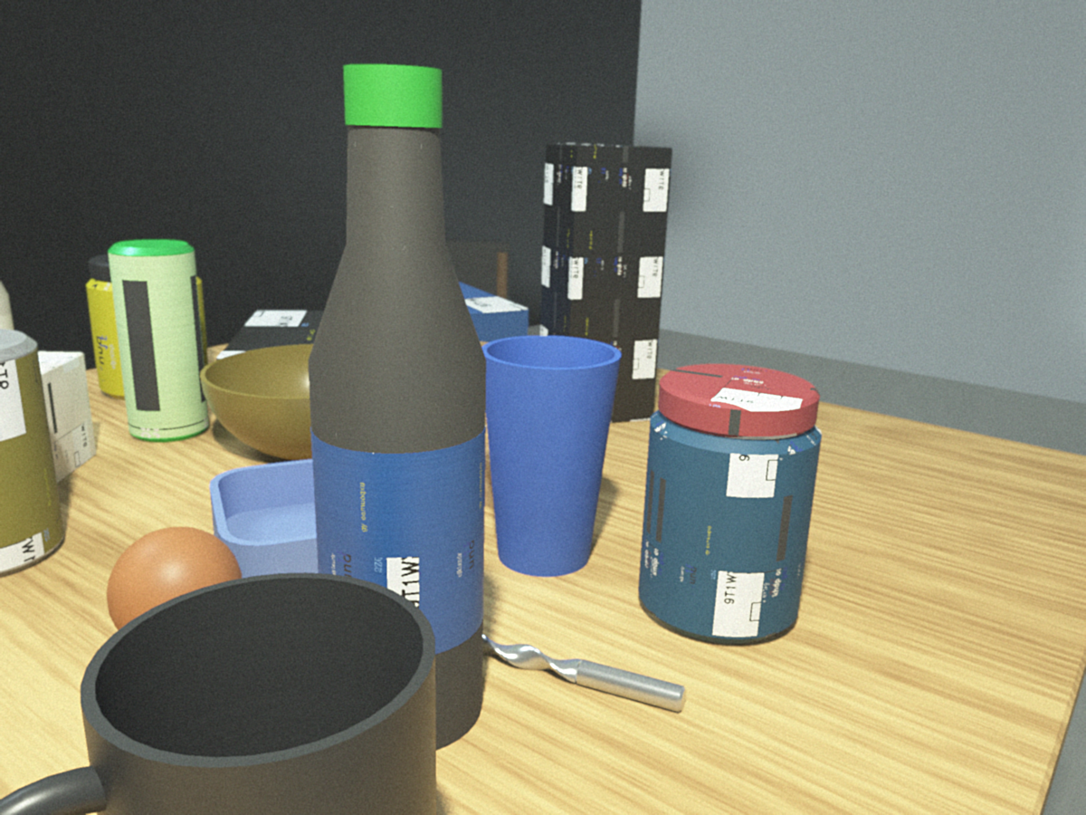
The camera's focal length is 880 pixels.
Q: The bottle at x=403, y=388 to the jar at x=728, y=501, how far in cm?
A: 15.8
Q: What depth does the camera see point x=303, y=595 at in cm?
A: 25.0
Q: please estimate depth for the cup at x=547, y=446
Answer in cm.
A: 41.6
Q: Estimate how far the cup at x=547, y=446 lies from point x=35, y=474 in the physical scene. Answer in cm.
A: 25.1
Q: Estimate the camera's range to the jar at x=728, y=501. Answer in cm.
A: 36.4
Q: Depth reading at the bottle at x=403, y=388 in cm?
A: 27.3
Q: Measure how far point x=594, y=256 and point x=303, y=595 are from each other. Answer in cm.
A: 43.3
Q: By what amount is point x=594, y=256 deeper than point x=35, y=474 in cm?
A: 20.8
